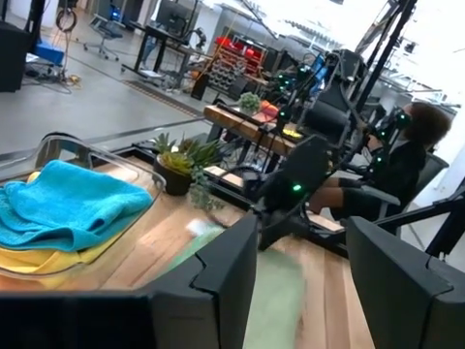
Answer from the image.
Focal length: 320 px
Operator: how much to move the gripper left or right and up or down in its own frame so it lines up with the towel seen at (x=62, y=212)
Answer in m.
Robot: 0.260 left, 0.105 down
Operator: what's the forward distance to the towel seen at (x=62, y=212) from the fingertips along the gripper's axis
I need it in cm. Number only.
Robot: 22.4
